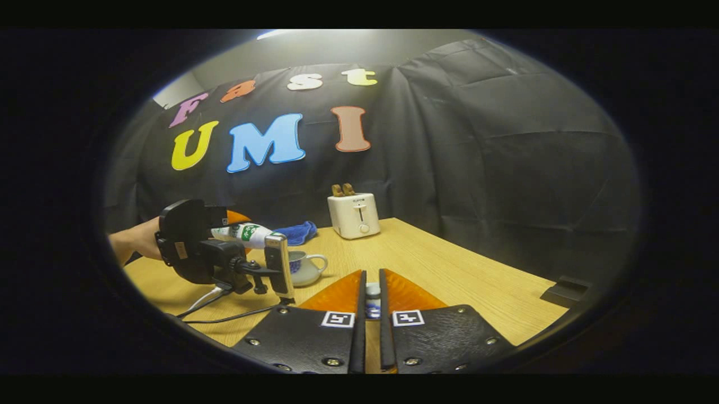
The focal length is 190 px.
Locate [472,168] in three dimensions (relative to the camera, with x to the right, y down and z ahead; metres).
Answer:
(0.405, -0.140, 0.546)

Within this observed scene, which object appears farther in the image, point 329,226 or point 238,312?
point 329,226

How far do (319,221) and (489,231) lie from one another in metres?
0.685

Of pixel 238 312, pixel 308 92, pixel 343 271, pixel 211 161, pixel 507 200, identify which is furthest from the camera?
pixel 308 92

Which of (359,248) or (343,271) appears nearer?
(343,271)

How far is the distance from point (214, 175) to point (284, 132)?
0.402 metres

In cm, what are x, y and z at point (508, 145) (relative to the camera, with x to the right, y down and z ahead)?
(46.6, -20.8, 39.7)

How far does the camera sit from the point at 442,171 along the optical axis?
0.677 metres

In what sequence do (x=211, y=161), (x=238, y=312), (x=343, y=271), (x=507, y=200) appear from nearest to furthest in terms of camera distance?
(x=238, y=312) < (x=343, y=271) < (x=507, y=200) < (x=211, y=161)

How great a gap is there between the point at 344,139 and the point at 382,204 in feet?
1.277

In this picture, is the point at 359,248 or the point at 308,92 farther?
the point at 308,92

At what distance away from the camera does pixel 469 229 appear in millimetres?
583

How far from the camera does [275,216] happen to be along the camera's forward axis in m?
0.722

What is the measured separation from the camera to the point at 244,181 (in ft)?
2.179

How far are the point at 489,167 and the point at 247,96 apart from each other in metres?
1.217

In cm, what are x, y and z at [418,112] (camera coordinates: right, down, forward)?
(29.2, -50.4, 76.4)

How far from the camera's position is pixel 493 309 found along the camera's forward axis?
0.462 ft

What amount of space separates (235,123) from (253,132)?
6.13 inches

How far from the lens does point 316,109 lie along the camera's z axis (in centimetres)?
75.4

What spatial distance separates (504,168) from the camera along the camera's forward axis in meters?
0.428

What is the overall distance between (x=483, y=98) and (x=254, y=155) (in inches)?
37.34

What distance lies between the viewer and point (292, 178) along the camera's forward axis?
0.722 meters

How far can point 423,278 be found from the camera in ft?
0.894
